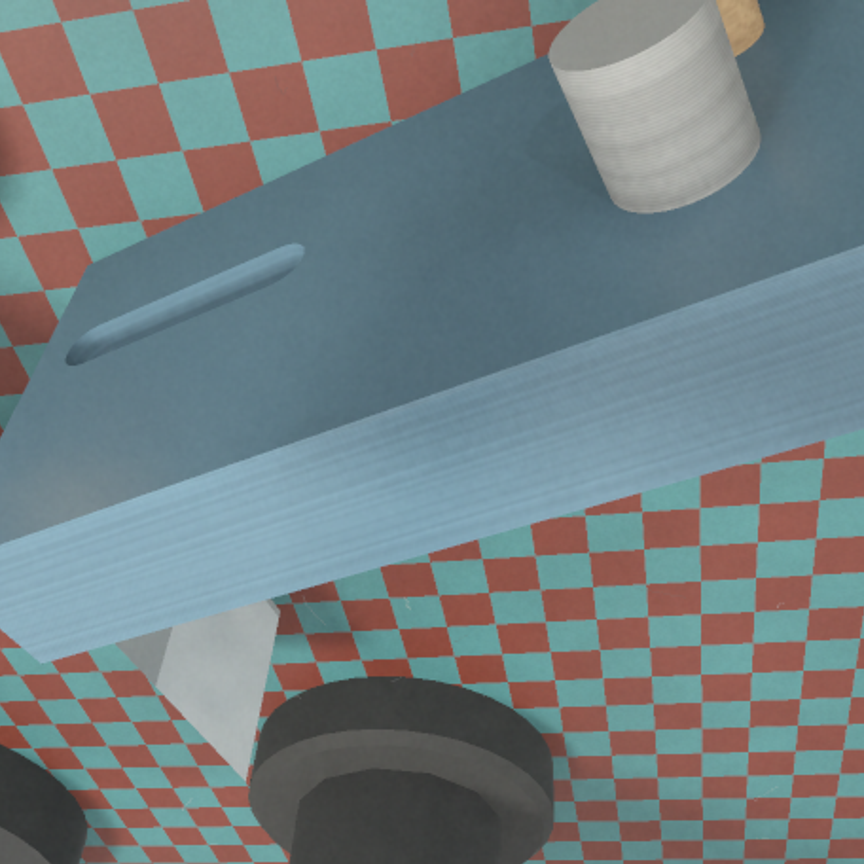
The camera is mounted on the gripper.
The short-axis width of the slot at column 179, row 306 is 1.1 cm.
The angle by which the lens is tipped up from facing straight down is 43°.
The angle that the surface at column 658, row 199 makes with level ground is 21°.
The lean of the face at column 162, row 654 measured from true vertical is 0°.
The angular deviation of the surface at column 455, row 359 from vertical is 0°.
